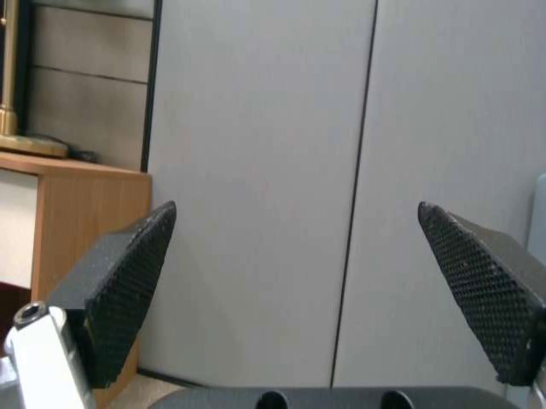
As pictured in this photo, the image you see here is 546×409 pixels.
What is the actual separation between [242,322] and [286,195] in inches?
11.26

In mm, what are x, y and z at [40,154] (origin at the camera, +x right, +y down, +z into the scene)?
(-508, -78, 596)

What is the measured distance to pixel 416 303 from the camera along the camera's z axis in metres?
0.66

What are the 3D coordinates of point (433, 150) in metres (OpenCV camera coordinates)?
(0.361, -0.090, 0.626)

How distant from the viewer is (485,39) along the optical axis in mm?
589

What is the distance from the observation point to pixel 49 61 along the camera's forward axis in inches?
29.97

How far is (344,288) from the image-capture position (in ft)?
2.27

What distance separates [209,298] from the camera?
2.474 feet

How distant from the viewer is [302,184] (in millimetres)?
687

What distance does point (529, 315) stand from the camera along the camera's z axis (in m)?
0.07

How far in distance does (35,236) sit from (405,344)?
0.78m

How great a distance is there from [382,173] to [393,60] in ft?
0.63

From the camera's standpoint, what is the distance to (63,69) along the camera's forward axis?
2.489 feet

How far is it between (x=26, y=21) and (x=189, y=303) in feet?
2.33

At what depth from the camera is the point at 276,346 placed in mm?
735

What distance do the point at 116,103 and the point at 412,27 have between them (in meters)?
0.75

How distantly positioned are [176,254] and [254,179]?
272 millimetres

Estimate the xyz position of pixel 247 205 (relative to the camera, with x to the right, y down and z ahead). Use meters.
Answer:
(-0.070, 0.004, 0.715)
